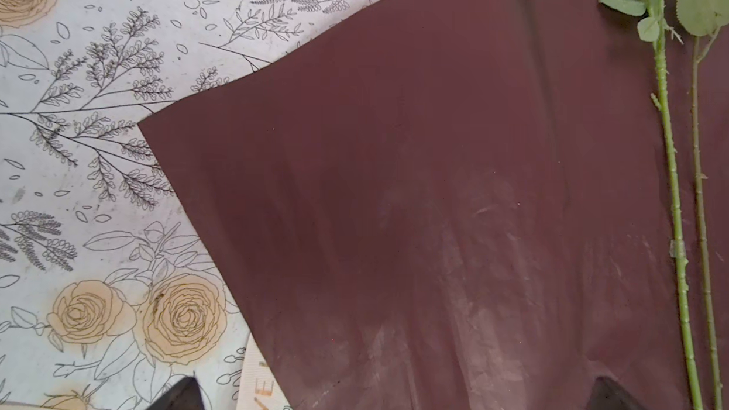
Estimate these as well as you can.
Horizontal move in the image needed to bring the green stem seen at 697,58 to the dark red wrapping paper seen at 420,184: left.
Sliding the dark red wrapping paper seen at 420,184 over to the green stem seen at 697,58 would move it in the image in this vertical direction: up.
